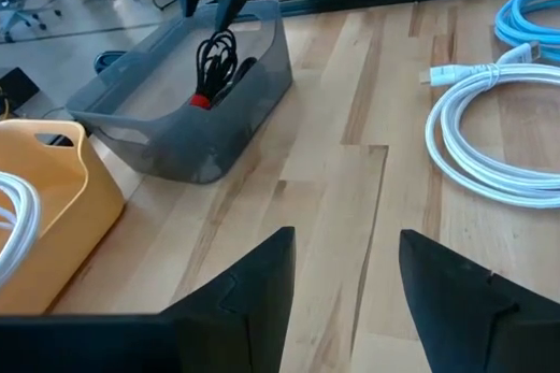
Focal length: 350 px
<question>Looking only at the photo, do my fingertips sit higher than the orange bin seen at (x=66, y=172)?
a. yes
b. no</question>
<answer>b.</answer>
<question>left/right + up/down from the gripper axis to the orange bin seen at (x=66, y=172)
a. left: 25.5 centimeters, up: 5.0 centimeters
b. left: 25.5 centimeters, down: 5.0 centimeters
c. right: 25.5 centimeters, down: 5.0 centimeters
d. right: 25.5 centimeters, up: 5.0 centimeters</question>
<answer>b.</answer>
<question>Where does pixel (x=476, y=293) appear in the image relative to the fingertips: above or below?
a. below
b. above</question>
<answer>a.</answer>
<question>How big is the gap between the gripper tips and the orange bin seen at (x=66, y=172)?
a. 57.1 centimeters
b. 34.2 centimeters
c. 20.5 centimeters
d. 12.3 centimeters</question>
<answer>b.</answer>
